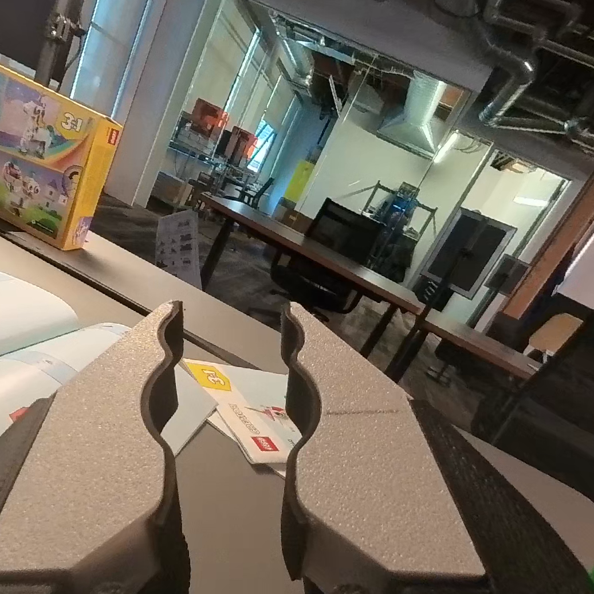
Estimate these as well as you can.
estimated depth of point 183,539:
0.19 meters
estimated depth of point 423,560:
0.06 meters
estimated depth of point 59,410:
0.08 meters
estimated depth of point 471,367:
2.27 meters
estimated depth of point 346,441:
0.08 meters
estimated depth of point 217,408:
0.31 meters
